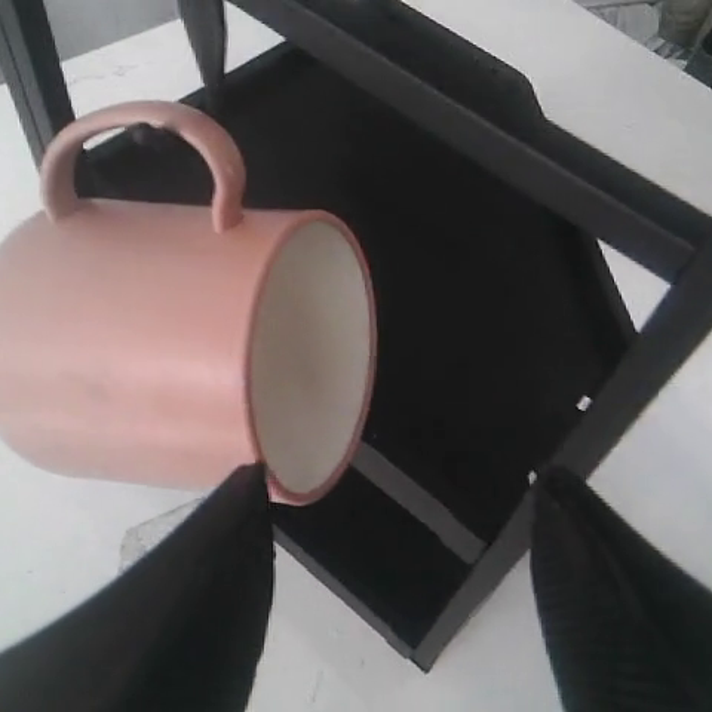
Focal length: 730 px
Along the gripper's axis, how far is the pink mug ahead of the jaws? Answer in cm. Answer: 6.8cm in the pointing direction.
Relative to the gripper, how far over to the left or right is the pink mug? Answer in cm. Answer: Approximately 6.1cm to the left.
